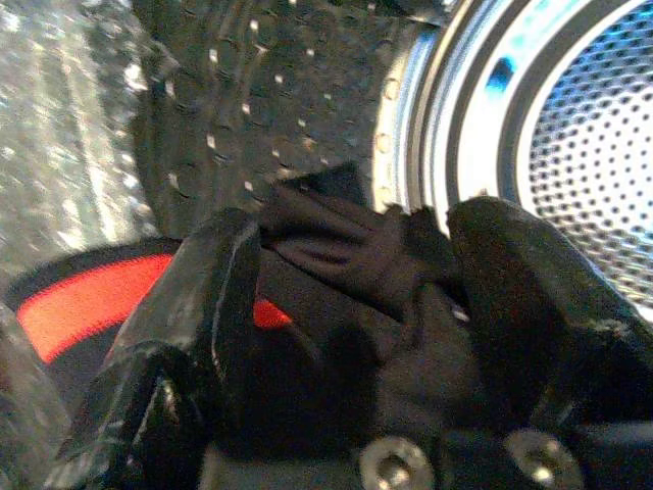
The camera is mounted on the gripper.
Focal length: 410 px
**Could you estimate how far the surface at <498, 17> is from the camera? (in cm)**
39.2 cm

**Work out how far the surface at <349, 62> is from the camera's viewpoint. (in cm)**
40.5 cm

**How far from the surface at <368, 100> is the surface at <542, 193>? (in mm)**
213 mm

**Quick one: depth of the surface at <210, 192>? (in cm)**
26.6 cm

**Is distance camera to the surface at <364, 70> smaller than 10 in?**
no

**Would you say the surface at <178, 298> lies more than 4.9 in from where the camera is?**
no

